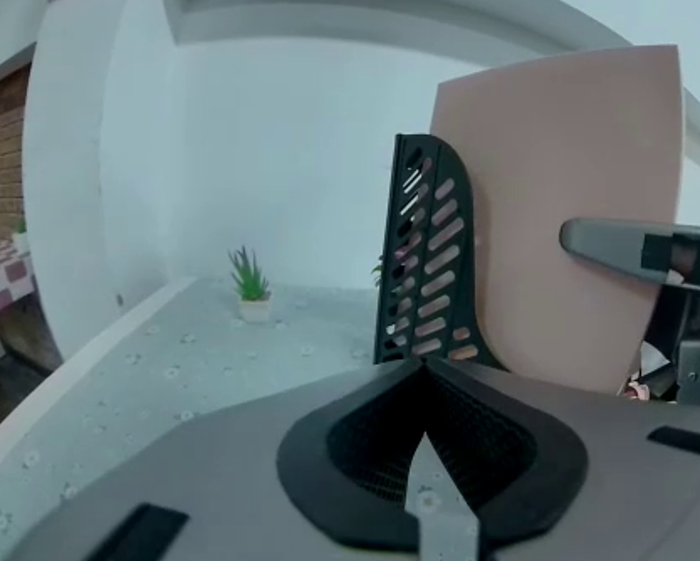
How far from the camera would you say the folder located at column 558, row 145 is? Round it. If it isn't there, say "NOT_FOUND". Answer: 12 cm
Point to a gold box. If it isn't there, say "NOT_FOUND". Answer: NOT_FOUND
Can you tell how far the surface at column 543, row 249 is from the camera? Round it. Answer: 14 cm
